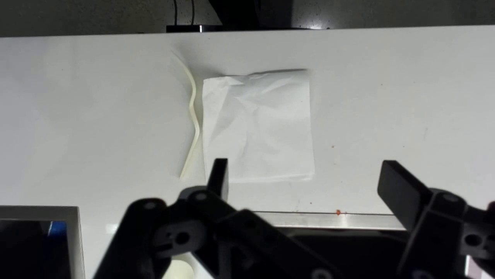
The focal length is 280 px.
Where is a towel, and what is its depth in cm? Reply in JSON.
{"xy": [256, 128], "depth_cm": 31.9}
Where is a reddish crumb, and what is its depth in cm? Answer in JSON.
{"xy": [338, 212], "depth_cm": 32.4}
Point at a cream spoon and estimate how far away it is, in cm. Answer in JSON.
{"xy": [192, 104], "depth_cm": 30.9}
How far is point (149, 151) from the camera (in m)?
0.331
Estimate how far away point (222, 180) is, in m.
0.132
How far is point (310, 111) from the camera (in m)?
0.312
